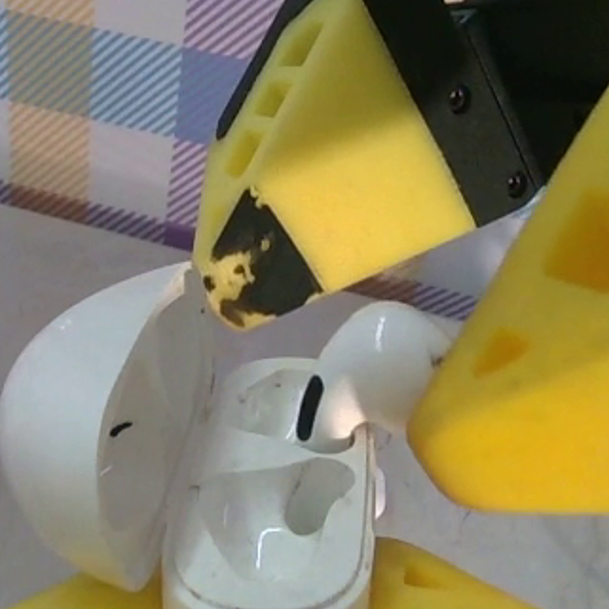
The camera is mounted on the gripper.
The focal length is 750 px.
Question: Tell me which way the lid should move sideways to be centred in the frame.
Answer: right

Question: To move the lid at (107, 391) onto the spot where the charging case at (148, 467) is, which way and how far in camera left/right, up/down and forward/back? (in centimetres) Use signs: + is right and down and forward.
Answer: [0.3, 0.8, 0.7]

